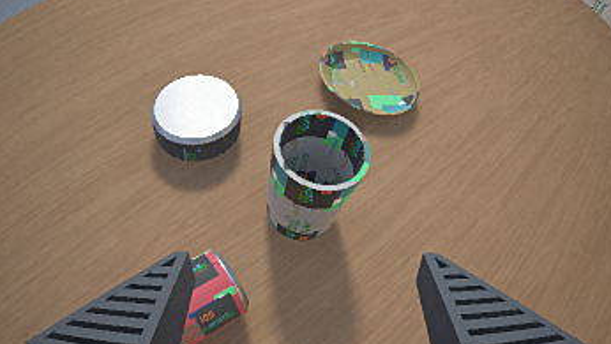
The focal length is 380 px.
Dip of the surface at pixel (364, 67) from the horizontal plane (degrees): 2°
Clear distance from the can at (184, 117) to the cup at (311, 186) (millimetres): 55 mm
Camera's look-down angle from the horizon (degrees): 57°
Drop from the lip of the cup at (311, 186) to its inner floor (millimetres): 90 mm
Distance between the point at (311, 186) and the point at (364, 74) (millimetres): 245 mm
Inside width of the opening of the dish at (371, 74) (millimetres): 114 mm
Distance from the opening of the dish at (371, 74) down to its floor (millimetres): 14 mm
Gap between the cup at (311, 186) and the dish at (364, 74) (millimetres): 93 mm
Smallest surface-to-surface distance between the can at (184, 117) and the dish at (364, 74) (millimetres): 97 mm
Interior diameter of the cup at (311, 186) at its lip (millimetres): 59 mm
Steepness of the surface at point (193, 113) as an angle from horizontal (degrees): 0°
